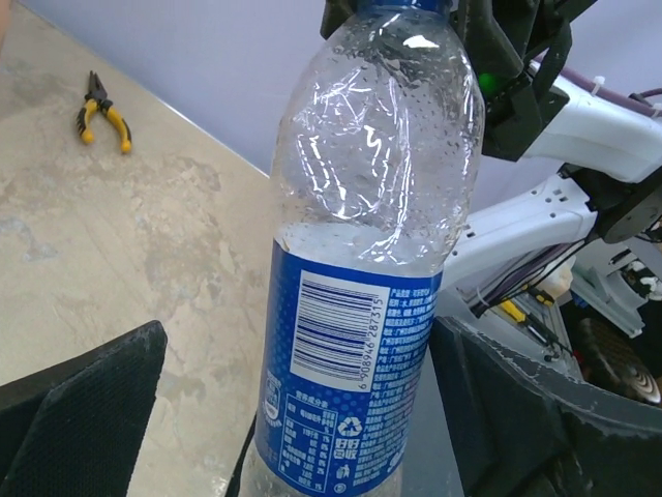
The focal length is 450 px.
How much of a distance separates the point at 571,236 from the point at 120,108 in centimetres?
58.6

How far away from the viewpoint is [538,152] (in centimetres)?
36.3

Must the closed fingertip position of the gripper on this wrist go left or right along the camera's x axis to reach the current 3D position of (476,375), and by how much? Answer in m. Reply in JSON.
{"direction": "right", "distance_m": 0.044}

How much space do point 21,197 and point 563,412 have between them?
496mm

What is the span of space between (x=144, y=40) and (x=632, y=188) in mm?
687

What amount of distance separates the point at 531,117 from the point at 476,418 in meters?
0.252

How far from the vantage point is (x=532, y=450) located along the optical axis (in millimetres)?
81

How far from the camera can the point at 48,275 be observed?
39.0cm

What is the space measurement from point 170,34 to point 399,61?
26.46 inches

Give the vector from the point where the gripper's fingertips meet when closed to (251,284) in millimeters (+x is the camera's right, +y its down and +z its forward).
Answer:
(-86, 18, 386)

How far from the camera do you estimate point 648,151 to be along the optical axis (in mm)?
389

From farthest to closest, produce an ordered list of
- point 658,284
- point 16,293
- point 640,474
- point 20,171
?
1. point 658,284
2. point 20,171
3. point 16,293
4. point 640,474

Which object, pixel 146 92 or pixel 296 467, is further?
pixel 146 92

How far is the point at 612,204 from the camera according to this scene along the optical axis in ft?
1.447

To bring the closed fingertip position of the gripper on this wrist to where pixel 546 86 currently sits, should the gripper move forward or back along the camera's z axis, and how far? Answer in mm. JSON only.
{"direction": "forward", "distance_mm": 142}

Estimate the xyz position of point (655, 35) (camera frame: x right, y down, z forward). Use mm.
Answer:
(410, -269, 563)

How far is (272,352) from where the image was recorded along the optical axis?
13.2 cm

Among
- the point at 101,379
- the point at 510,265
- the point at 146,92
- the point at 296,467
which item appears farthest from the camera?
the point at 510,265

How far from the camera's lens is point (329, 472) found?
11.9 cm

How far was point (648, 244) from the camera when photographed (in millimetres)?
688

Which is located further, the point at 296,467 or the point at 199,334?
the point at 199,334

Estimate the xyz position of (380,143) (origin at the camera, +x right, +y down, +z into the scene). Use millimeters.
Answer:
(13, -27, 117)

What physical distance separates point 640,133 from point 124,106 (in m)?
0.609

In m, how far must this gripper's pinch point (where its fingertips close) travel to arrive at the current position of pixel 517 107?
0.225

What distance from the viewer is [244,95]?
703 mm

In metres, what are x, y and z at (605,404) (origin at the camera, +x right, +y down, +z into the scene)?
(0.048, 0.027, 0.077)

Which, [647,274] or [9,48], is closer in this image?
[9,48]
